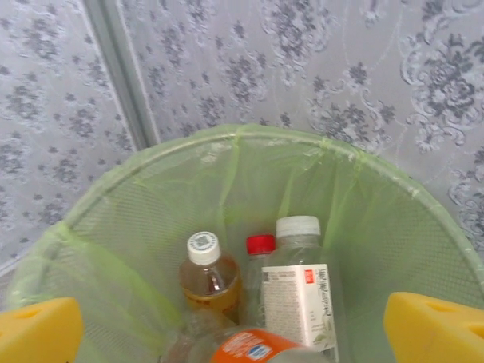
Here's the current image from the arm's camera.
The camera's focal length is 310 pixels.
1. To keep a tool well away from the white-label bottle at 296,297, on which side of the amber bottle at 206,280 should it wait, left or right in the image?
left
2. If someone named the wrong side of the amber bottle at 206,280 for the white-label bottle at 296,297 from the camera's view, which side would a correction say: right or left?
right
